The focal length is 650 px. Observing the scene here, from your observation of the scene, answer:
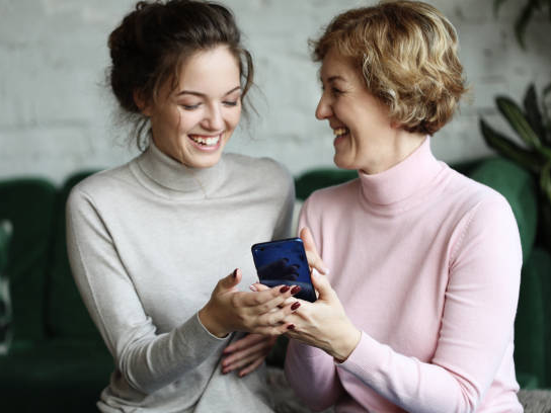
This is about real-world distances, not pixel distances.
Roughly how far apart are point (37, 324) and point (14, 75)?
3.36 ft

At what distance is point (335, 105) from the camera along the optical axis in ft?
4.09

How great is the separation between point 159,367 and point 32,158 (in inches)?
70.2

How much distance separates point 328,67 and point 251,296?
49cm

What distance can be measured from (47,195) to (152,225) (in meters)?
1.30

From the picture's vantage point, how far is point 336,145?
1286mm

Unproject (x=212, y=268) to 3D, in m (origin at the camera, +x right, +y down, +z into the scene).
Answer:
(-0.13, 0.13, 1.35)

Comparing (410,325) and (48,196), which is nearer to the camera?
(410,325)

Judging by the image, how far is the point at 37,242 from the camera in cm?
242

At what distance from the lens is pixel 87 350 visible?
2.20m

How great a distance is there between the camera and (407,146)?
1.25m

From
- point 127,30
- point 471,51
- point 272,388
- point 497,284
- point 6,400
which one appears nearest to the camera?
point 497,284

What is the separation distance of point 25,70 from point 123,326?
5.68 ft

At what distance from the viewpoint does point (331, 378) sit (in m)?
1.28

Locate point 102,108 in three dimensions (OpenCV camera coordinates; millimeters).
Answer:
(-696, -394, 2625)

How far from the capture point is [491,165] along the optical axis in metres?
1.98

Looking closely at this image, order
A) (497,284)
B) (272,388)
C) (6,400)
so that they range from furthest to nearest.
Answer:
(6,400)
(272,388)
(497,284)

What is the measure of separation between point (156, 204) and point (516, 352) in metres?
1.05

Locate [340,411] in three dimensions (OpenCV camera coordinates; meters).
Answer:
(0.13, 0.41, 1.30)

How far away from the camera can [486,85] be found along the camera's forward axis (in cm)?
239

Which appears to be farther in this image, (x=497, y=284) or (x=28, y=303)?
(x=28, y=303)

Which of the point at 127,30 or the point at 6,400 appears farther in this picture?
the point at 6,400

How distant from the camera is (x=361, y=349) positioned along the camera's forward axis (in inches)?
42.7
